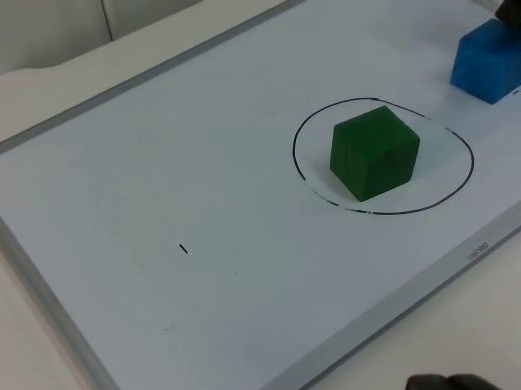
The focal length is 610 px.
For the green cube located at (373, 153), the width is 74 millimeters.
As for the green cube located at (373, 153) and the blue cube located at (487, 64), the farther away is the blue cube.
Along the camera's viewing axis, the circle is 536 millimeters out.
